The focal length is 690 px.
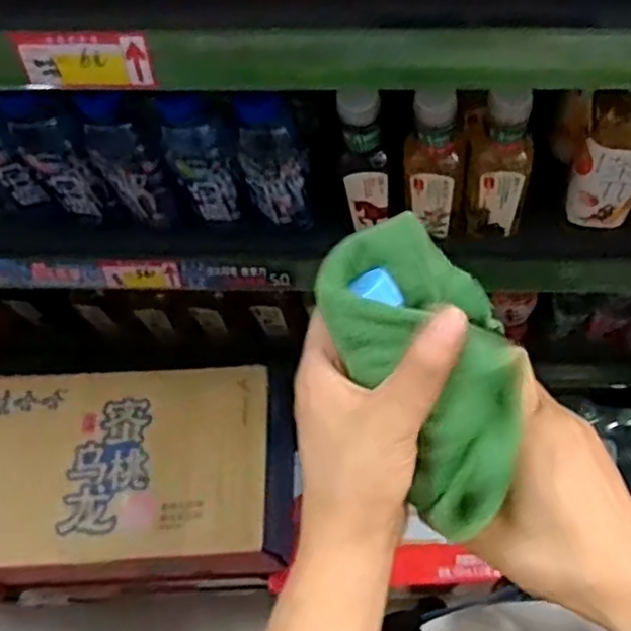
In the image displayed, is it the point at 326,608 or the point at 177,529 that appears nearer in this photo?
the point at 326,608

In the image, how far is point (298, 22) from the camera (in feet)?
1.63

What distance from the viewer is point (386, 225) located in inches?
14.13

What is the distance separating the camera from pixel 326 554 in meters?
0.33

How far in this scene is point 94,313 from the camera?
1080 millimetres

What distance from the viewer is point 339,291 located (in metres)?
0.34

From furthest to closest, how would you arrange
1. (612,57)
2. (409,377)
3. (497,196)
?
1. (497,196)
2. (612,57)
3. (409,377)

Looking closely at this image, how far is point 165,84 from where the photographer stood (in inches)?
19.78

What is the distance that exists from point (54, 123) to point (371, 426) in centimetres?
51.0

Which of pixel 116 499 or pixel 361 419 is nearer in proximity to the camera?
pixel 361 419

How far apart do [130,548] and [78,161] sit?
0.43m

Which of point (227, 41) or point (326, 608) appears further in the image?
point (227, 41)

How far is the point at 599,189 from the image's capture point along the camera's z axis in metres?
0.66

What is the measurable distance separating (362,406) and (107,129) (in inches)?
18.13

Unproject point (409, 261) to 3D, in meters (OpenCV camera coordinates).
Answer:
(0.050, -0.028, 0.359)

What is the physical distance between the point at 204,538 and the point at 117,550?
0.10 m

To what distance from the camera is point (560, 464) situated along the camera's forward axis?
32.8 cm

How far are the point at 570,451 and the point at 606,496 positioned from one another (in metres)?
0.03

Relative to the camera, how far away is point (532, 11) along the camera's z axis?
1.535ft

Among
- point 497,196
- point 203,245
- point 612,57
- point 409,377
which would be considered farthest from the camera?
point 203,245

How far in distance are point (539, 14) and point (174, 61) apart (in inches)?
10.16

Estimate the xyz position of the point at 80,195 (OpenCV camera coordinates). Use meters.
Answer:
(-0.241, -0.126, 0.769)

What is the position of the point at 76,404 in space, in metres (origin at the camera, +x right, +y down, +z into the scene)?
(-0.287, 0.109, 0.907)
